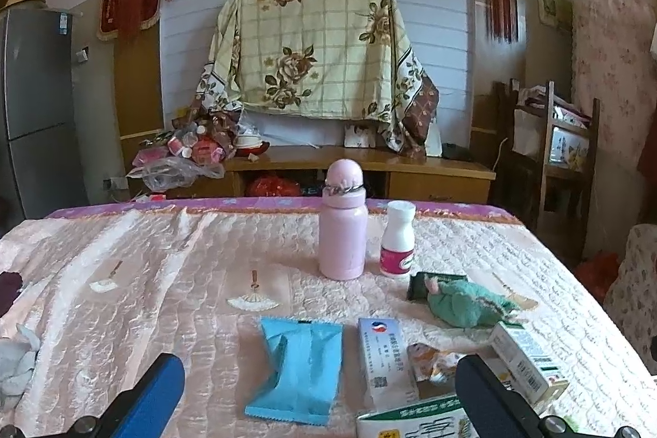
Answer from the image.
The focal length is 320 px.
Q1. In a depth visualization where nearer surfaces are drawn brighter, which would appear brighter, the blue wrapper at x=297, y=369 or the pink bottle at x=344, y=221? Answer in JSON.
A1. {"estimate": "the blue wrapper"}

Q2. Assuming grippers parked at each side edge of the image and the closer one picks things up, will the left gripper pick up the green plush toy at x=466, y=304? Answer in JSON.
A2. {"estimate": "no"}

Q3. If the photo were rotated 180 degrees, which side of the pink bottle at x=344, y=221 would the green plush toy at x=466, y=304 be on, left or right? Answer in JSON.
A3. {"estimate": "left"}

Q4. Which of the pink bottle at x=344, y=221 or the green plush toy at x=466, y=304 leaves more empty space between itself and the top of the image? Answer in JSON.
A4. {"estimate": "the green plush toy"}

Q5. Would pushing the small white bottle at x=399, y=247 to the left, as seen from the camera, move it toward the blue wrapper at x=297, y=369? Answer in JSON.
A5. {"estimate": "yes"}

